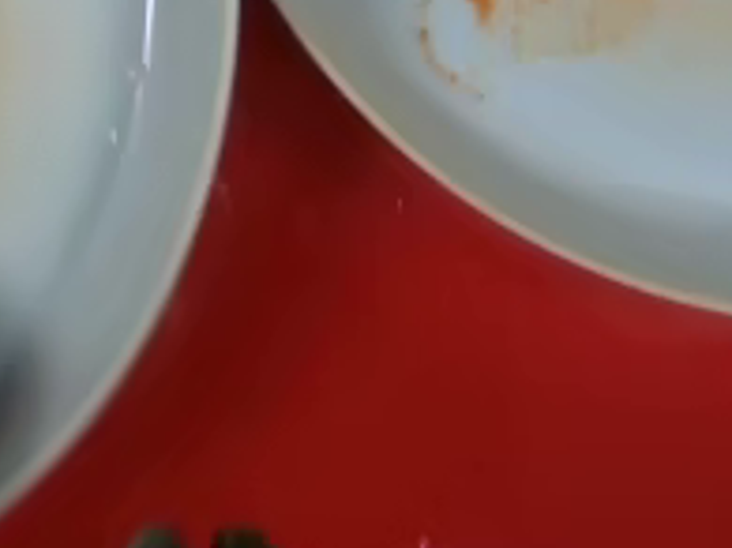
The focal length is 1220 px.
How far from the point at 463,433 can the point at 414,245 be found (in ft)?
0.096

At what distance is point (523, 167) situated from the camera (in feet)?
0.608

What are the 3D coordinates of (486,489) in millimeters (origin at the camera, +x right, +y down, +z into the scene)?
(17, 32, 192)

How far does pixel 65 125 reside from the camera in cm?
18.2

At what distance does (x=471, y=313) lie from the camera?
0.627 feet

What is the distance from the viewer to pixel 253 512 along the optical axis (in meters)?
0.192

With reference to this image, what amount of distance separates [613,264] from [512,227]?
0.049 ft

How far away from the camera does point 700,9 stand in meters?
0.187

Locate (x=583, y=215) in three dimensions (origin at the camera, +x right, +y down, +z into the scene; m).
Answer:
(0.031, -0.009, 0.184)

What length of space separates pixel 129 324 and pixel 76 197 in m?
0.024

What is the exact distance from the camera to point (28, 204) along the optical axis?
0.603 feet

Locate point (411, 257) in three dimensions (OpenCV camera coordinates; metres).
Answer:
(0.006, -0.003, 0.191)

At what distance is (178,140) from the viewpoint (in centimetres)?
17.5

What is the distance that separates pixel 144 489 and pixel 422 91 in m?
0.075

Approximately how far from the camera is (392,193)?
0.190 metres

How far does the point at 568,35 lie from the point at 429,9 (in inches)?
0.83

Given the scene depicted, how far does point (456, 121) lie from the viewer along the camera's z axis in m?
0.184
